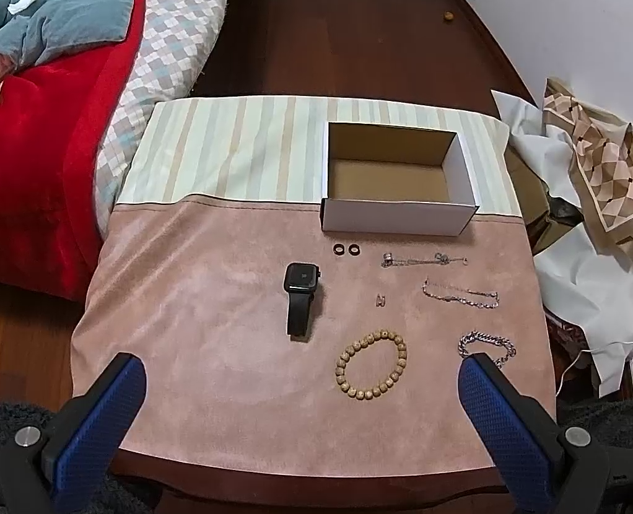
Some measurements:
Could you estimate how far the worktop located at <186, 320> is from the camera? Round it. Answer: Around 41 centimeters.
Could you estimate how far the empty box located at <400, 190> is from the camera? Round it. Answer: Around 49 centimeters.
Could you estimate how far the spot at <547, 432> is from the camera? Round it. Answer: Around 7 centimeters.
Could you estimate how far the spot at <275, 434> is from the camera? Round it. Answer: Around 36 centimeters.
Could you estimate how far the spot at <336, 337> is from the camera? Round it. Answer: Around 41 centimeters.
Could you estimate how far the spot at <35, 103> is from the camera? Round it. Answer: Around 49 centimeters.
